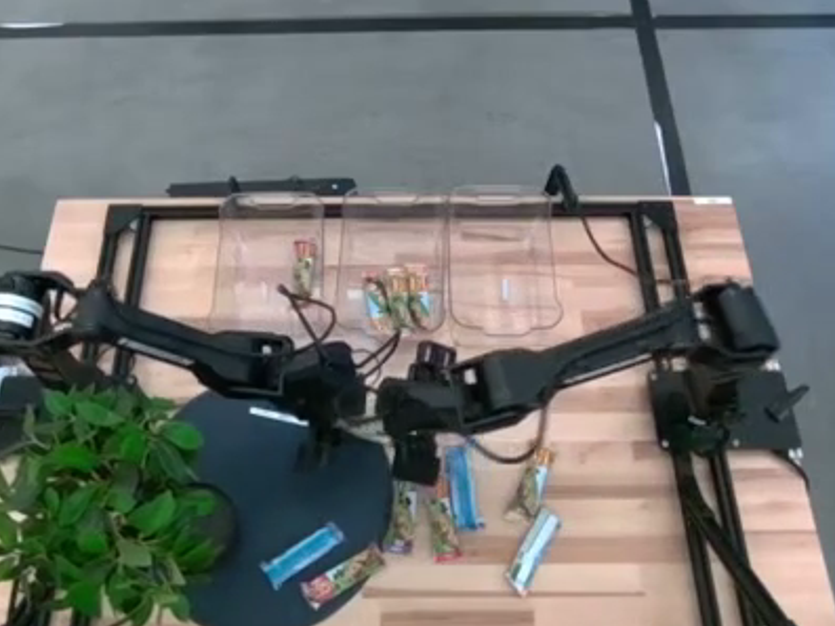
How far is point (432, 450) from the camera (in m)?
0.872
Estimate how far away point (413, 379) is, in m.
0.899
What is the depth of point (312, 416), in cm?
90.6
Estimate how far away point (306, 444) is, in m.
0.909
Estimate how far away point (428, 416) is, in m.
0.735
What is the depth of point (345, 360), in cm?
83.9
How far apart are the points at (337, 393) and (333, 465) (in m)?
0.096
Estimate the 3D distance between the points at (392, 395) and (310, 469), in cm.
20.6
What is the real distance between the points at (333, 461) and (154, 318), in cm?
31.1
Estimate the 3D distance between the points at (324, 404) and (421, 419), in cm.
19.3
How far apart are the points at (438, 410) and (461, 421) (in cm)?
2.8
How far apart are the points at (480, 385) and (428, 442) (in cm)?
16.7
